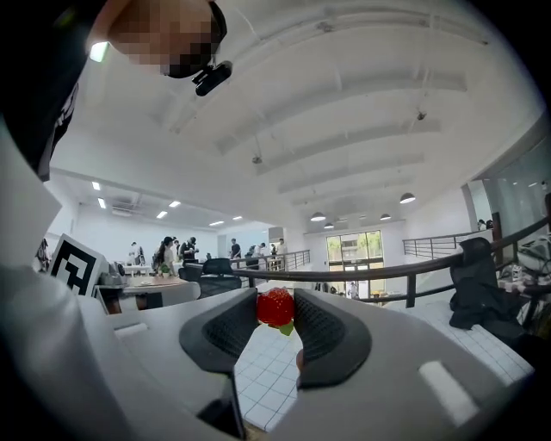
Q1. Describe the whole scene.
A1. A gripper with black jaws holds a red strawberry-like object in a large, bright room with a white ceiling and hanging lamps. Several people stand in the background on the left near desks and chairs, and a dark railing curves across the view. A blurred face appears at the top left, and a board with a black-and-white marker is at the left side.

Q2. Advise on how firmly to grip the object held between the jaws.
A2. Gently, to avoid crushing it.

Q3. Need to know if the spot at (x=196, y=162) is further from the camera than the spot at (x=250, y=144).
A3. nope

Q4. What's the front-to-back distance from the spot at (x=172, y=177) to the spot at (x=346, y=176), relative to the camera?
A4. approx. 6.8 feet

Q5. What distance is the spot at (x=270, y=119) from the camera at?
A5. approx. 6.9 feet

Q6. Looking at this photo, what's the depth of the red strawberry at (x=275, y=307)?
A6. approx. 0.3 feet

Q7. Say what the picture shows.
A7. A wide-angle view from a gripper shows its black jaws holding a small red fruit-like item inside a spacious white indoor space with people in the background.

